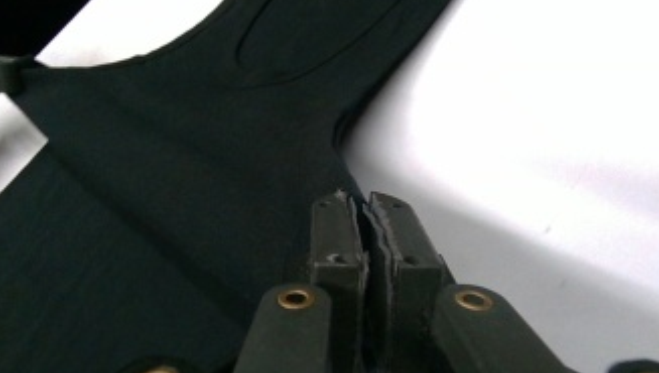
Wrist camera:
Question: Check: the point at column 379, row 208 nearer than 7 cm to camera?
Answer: No.

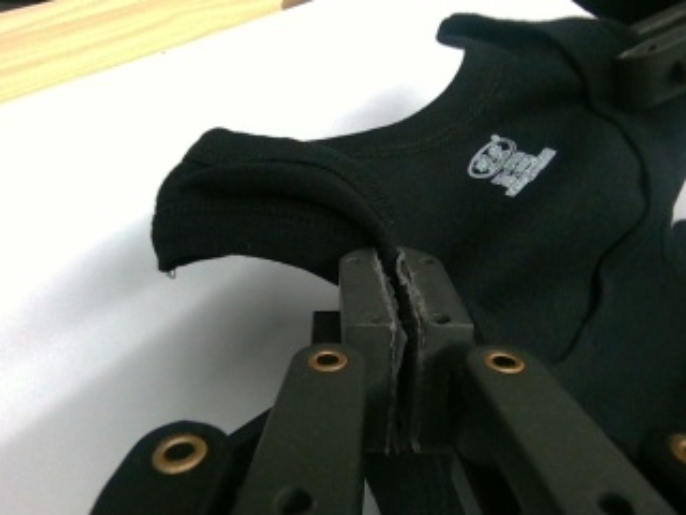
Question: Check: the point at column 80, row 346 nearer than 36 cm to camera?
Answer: Yes.

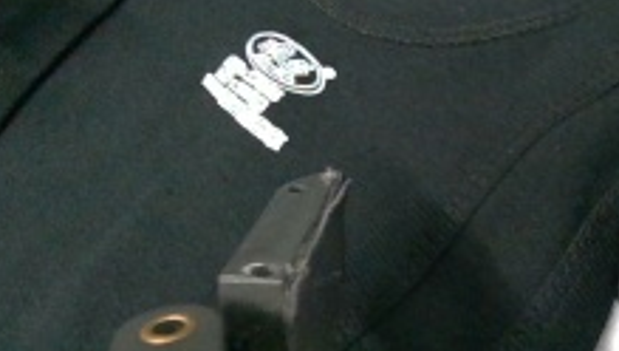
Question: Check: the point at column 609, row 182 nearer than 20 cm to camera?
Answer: Yes.

